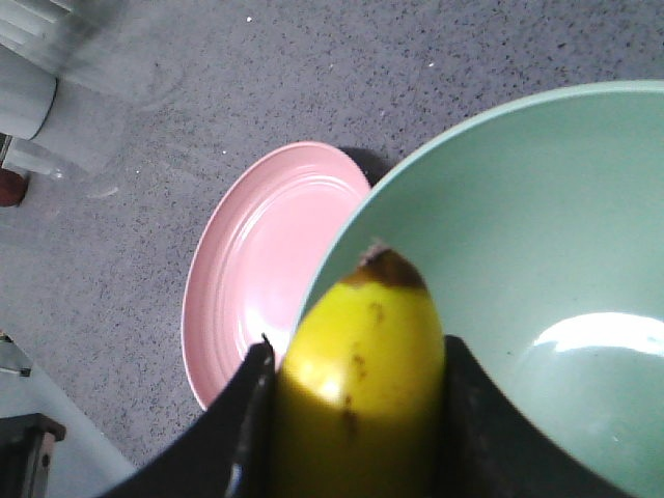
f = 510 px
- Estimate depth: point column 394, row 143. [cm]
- 33.3 cm.
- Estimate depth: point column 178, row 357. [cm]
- 42.6 cm.
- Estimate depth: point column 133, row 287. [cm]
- 52.3 cm.
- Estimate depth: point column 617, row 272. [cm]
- 19.5 cm.
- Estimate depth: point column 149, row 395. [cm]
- 43.8 cm.
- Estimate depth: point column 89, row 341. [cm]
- 55.3 cm.
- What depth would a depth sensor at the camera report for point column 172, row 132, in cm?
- 57.8 cm.
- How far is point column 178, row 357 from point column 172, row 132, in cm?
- 27.2 cm.
